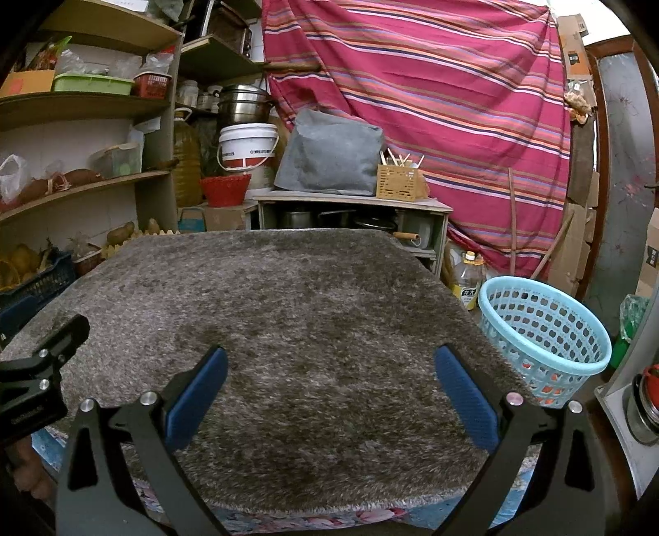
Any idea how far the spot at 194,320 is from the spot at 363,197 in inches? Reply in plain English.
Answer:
Somewhere around 32.9 in.
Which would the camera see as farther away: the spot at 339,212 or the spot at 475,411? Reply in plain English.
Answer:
The spot at 339,212.
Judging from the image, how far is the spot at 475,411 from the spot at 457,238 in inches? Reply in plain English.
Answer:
Best guess: 55.6 in.
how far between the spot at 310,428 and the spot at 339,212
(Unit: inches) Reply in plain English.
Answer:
I get 40.2 in.
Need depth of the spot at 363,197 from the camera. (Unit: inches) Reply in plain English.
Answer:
Roughly 38.3 in.
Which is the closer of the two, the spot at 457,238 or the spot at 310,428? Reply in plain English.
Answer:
The spot at 310,428 is nearer the lens.
